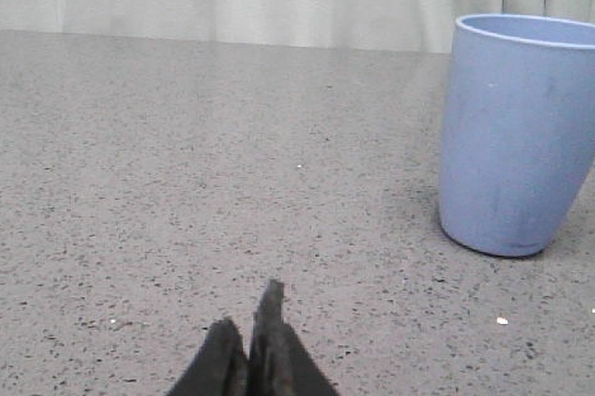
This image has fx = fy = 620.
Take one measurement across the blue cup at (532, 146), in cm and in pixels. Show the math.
True size ≈ 12.1 cm
Edges: (518, 257), (550, 18)
Size in the image = sqrt((550 - 518)^2 + (257 - 18)^2) = 241 px
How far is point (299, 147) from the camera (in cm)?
43.8
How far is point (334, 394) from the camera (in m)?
0.087
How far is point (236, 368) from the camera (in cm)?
10.1
